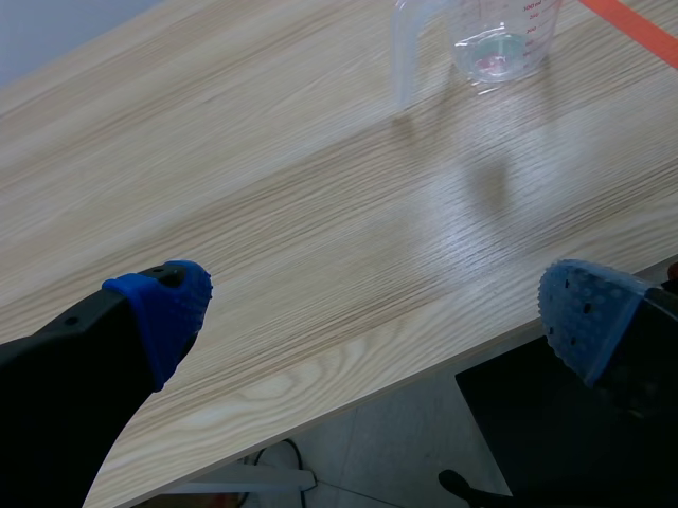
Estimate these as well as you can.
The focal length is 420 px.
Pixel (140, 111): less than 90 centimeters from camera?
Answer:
Yes
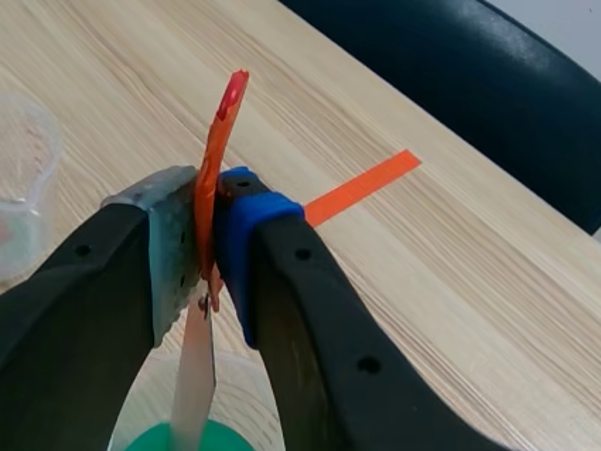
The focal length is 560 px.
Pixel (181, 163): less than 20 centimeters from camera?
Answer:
No
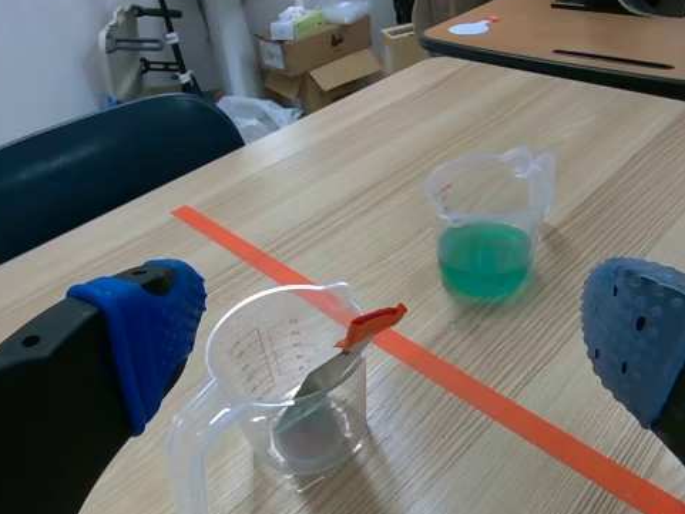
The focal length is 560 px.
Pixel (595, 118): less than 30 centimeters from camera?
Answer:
No
